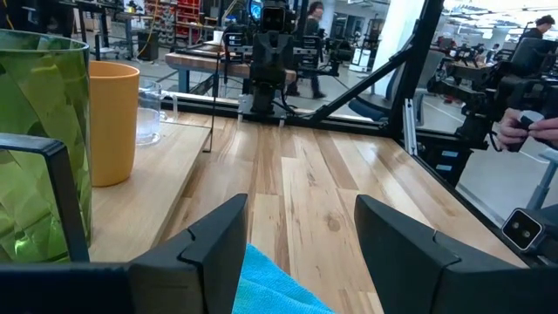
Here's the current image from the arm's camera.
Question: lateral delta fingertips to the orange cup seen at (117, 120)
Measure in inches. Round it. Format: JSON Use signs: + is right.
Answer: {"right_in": -7}

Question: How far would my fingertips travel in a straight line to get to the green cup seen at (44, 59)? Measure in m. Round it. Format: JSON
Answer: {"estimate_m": 0.17}

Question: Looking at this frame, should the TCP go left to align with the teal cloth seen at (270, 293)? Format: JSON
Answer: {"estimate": true}

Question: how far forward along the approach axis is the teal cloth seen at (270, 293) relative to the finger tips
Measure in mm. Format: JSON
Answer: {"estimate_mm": 94}

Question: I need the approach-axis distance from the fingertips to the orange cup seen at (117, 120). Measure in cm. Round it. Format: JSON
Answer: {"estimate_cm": 18}

